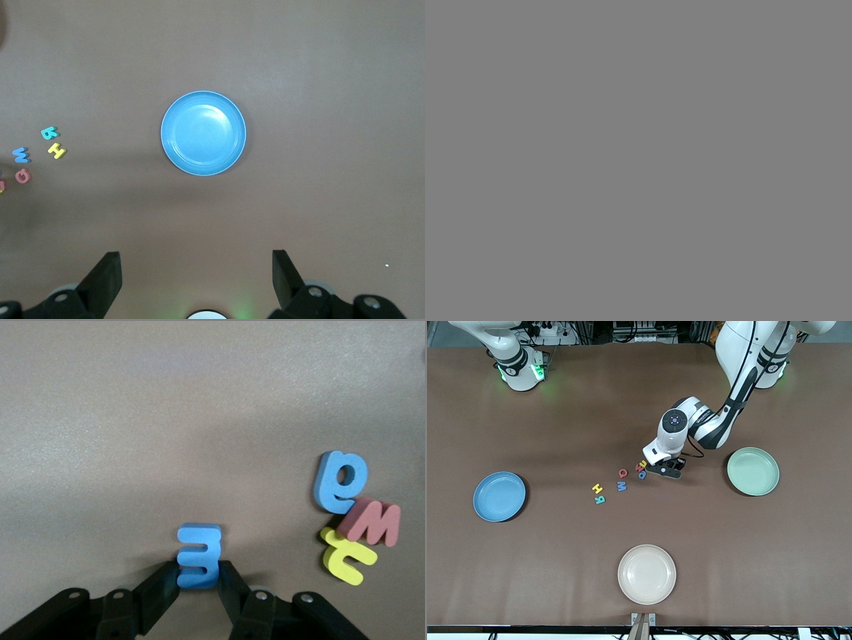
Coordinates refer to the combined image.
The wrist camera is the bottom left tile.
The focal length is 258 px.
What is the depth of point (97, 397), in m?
0.14
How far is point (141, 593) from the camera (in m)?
0.12
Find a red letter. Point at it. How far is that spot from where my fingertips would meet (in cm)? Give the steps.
Where the fingertips would meet: pixel (198, 580), depth ≈ 16.4 cm
Red letter: pixel (373, 522), depth ≈ 13.5 cm
Forward = object depth − fingertip depth = 13.5 − 16.4 = -2.9 cm
Right of the fingertips ≈ 9.5 cm
Down from the fingertips ≈ -4.1 cm
Straight-line distance = √(forward² + right² + down²) = √((-2.9)² + 9.5² + (-4.1)²) = 10.7 cm
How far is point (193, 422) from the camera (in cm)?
13.8
